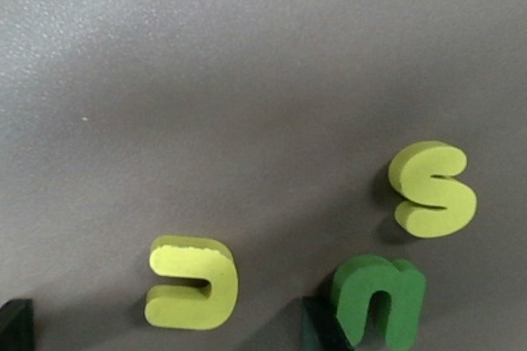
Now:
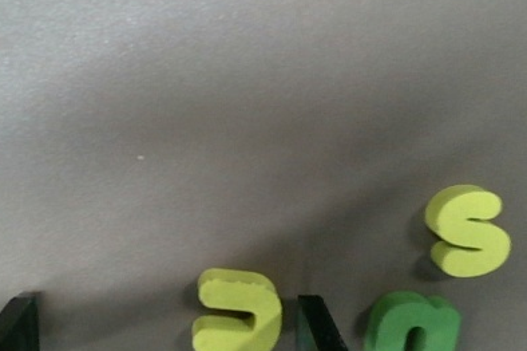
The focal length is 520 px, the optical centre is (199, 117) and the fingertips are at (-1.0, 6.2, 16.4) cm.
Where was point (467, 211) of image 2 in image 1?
[432, 167]
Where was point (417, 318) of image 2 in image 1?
[382, 282]
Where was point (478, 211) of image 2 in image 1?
[443, 167]
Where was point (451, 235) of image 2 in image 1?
[415, 193]
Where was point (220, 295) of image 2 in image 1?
[171, 262]
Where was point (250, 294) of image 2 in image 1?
[204, 260]
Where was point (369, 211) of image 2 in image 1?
[334, 174]
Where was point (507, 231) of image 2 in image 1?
[473, 187]
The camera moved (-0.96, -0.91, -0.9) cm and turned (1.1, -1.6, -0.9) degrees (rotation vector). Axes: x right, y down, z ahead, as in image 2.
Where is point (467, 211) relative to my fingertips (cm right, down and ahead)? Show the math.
Match in image 1: (432, 167)
Lens distortion: small
Corrected for the turn = (432, 167) rotated by (-1.1, 1.6, 0.9) degrees = (449, 182)
Disparity in y = 182 - 211 = -29 px
Pixels from centre = 182 - 117 = 65 px
Depth = (focal length · move down - pixels from centre · move ahead) / disparity = (520 · (-0.91) - 65 · (-0.9)) / (-29) = (-473.2 - (-58.5)) / (-29) = -414.7 / (-29) = 14.3 cm
Right of the camera = (x - centre x) · depth / focal length = (467 - 199) · 14.3 / 520 = 7.4 cm
Down from the camera = (y - centre y) · depth / focal length = (211 - 117) · 14.3 / 520 = 2.6 cm
Offset = (right, down, depth) - fingertips = (7.4, 2.6, 14.3) - (-1.0, 6.2, 16.4) = (8.4, -3.6, -2.1) cm
Is that point where the fingertips would close? no
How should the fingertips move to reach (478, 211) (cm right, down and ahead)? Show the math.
Match in image 1: (443, 167)
Lens distortion: small
Corrected for the turn = (443, 167) rotated by (-1.1, 1.6, 0.9) degrees = (461, 182)
Disparity in y = 182 - 211 = -29 px
Pixels from centre = 182 - 117 = 65 px
Depth = (focal length · move down - pixels from centre · move ahead) / disparity = (520 · (-0.91) - 65 · (-0.9)) / (-29) = (-473.2 - (-58.5)) / (-29) = -414.7 / (-29) = 14.3 cm
Right of the camera = (x - centre x) · depth / focal length = (478 - 199) · 14.3 / 520 = 7.7 cm
Down from the camera = (y - centre y) · depth / focal length = (211 - 117) · 14.3 / 520 = 2.6 cm
Offset = (right, down, depth) - fingertips = (7.7, 2.6, 14.3) - (-1.0, 6.2, 16.4) = (8.7, -3.6, -2.1) cm
Is that point where the fingertips would close? no
